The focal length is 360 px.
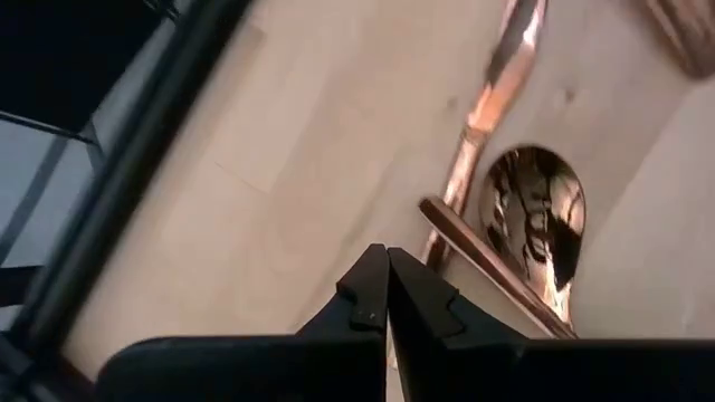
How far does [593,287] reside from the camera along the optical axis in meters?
0.150

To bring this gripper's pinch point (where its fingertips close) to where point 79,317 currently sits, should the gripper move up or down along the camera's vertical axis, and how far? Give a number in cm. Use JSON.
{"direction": "down", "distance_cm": 4.7}

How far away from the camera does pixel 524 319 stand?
0.153 metres

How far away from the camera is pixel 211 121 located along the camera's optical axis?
199mm

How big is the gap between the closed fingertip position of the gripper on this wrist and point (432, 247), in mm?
60

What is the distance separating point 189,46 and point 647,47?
0.708 ft

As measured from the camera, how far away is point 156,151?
0.203 m

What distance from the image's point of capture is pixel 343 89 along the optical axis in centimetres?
18.2

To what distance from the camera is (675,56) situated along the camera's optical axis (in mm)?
148

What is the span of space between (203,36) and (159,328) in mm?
160

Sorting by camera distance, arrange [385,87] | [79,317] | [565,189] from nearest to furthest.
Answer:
[565,189], [385,87], [79,317]

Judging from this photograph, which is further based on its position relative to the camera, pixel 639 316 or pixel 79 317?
pixel 79 317

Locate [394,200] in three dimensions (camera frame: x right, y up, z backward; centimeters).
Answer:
(1.6, 0.2, -17.2)

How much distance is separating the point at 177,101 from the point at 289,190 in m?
0.082

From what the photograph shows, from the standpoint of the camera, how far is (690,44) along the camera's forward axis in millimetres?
145

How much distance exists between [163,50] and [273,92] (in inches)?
2.45

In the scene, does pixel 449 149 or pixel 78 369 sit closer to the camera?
pixel 449 149

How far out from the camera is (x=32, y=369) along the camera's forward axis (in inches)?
7.40

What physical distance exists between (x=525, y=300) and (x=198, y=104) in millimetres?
194

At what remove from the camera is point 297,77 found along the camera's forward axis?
0.618 feet

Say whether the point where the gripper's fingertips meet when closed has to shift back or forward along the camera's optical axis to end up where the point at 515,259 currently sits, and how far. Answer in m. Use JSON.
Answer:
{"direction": "forward", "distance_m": 0.042}

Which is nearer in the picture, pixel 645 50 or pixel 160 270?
pixel 645 50

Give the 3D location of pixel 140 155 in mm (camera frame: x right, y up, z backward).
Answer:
(-121, 27, -197)

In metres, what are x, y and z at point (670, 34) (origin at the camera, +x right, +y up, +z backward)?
(0.127, 0.070, -0.147)

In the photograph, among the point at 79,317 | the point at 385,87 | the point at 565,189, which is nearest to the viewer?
the point at 565,189

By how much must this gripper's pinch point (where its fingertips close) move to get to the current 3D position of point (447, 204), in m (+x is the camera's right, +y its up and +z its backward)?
(0.030, 0.019, -0.056)

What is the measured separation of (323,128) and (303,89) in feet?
0.079
